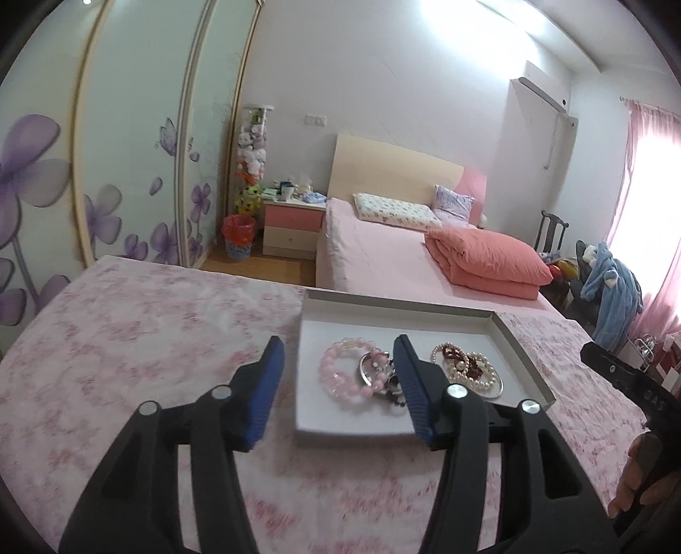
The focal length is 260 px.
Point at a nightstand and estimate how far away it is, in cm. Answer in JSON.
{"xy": [294, 222], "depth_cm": 195.8}
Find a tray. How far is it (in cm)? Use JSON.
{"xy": [332, 316], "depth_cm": 36.5}
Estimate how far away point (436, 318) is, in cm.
39.3
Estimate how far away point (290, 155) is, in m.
2.026
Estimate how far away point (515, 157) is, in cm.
210.2
